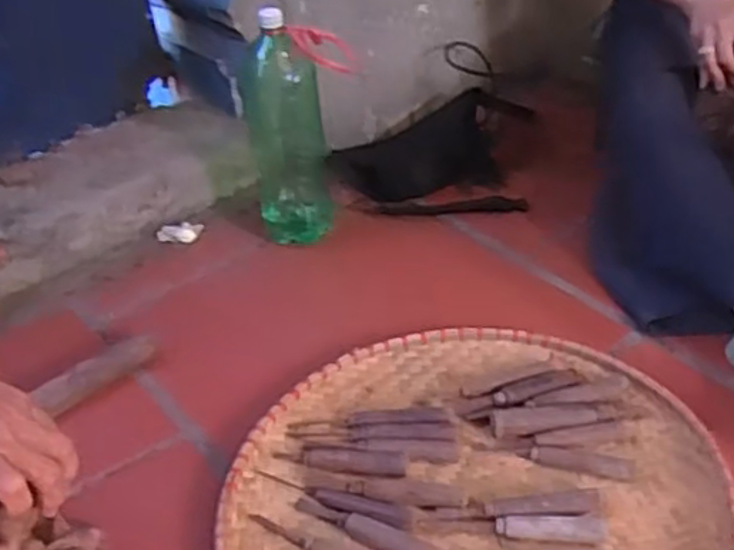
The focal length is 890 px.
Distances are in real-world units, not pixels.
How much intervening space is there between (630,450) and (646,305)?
248mm

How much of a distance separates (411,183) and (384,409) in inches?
19.66

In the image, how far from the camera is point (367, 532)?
2.866 feet

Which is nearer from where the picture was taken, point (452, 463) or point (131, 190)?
point (452, 463)

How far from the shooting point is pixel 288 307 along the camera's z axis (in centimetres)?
127.0

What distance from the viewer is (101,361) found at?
1148 mm

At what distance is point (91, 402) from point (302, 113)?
47.8cm

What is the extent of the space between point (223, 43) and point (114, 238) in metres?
0.348

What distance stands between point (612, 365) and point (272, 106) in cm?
58.4

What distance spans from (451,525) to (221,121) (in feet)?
2.722

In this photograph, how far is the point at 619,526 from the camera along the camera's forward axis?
0.863 meters

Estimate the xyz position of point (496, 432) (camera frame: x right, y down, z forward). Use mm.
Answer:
(144, 174, 970)

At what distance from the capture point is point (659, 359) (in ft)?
3.437

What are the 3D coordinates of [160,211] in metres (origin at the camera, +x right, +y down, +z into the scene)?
(-0.313, -0.095, 1.384)

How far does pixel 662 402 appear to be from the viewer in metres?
0.968

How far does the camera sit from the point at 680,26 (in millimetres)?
1258

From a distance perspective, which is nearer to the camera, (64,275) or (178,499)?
(178,499)

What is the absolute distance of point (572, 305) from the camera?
1.178 meters

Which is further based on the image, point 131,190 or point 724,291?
point 131,190

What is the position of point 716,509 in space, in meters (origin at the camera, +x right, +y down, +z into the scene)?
(0.348, 0.234, 0.862)

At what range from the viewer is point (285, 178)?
4.349 ft

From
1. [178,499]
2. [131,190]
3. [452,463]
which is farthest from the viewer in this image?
[131,190]

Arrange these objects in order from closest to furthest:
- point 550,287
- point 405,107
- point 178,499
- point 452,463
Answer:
point 452,463
point 178,499
point 550,287
point 405,107
